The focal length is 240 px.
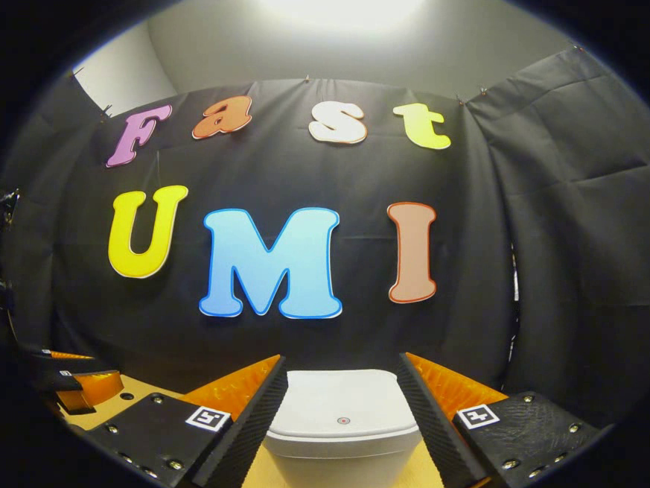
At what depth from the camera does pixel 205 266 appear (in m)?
0.55

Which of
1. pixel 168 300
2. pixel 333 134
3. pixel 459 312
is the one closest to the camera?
pixel 168 300

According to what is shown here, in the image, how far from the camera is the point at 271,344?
52.8 cm

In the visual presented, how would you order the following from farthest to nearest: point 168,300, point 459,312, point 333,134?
1. point 333,134
2. point 459,312
3. point 168,300

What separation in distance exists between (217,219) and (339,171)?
0.36 meters

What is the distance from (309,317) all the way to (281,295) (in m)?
0.09

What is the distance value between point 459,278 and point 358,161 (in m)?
0.49

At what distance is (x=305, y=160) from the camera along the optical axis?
2.109ft

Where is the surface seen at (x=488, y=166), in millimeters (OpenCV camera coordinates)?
(561, -320, 644)

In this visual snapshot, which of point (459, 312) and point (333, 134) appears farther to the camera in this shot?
point (333, 134)

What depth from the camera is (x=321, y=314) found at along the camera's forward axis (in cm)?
53.9

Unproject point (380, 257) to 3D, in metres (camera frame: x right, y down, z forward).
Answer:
(0.143, 0.038, 0.597)

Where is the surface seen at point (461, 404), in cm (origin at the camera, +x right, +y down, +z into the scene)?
(6.0, 8.0, 6.9)

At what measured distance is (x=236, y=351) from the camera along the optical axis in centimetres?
51.9

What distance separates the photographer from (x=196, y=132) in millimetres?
649

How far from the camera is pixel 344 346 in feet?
1.80

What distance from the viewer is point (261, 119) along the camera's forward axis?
0.67 m

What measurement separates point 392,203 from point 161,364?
86.7cm

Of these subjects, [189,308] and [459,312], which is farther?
[459,312]

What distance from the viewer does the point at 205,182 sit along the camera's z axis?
603mm

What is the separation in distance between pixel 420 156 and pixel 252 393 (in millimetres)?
802

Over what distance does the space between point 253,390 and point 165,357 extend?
650 mm
